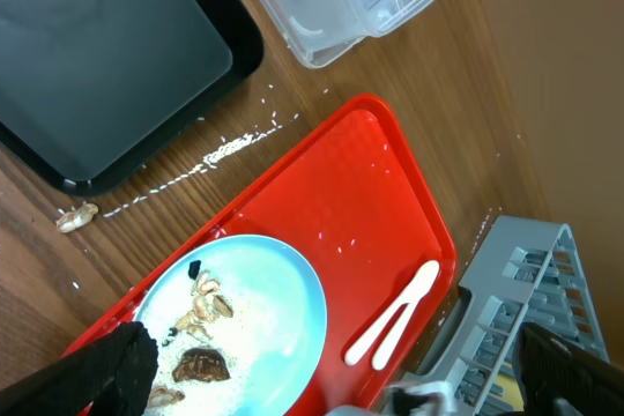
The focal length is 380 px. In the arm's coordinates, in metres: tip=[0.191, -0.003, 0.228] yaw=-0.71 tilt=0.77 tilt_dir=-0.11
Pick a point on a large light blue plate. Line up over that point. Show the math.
Large light blue plate: at (253, 259)
Where the gripper would land: (134, 238)
Offset right in the image ≈ 0.095 m
Offset up in the image ≈ -0.025 m
Image right, in the arm's axes = (cos(yaw), sin(yaw)) = (cos(-0.71), sin(-0.71)) = (0.758, -0.652)
Image up, in the arm's axes = (-sin(yaw), cos(yaw)) = (0.652, 0.758)
Move = offset right × image right + offset up × image up = 0.095 × (0.758, -0.652) + (-0.025) × (0.652, 0.758) = (0.056, -0.081) m
Goal = tip + move = (0.191, -0.003) + (0.056, -0.081) = (0.247, -0.084) m
Distance to move = √(0.056² + (-0.081)²) = 0.098 m
Lined up before moving (within 0.02 m)? 0.098 ≥ 0.02, so no
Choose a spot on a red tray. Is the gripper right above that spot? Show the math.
Red tray: at (340, 200)
Where the gripper would land: (134, 238)
Offset right in the image ≈ 0.202 m
Offset up in the image ≈ 0.026 m
Image right, in the arm's axes = (cos(yaw), sin(yaw)) = (cos(-0.71), sin(-0.71)) = (0.758, -0.652)
Image up, in the arm's axes = (-sin(yaw), cos(yaw)) = (0.652, 0.758)
Move = offset right × image right + offset up × image up = 0.202 × (0.758, -0.652) + 0.026 × (0.652, 0.758) = (0.170, -0.112) m
Goal = tip + move = (0.191, -0.003) + (0.170, -0.112) = (0.361, -0.115) m
Distance to move = √(0.170² + (-0.112)²) = 0.204 m
Lined up (within 0.02 m)? 0.204 ≥ 0.02, so no
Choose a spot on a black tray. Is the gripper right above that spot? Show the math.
Black tray: at (230, 17)
Where the gripper would land: (134, 238)
Offset right in the image ≈ 0.067 m
Offset up in the image ≈ 0.175 m
Image right, in the arm's axes = (cos(yaw), sin(yaw)) = (cos(-0.71), sin(-0.71)) = (0.758, -0.652)
Image up, in the arm's axes = (-sin(yaw), cos(yaw)) = (0.652, 0.758)
Move = offset right × image right + offset up × image up = 0.067 × (0.758, -0.652) + 0.175 × (0.652, 0.758) = (0.165, 0.089) m
Goal = tip + move = (0.191, -0.003) + (0.165, 0.089) = (0.356, 0.086) m
Distance to move = √(0.165² + 0.089²) = 0.187 m
Lined up (within 0.02 m)? 0.187 ≥ 0.02, so no
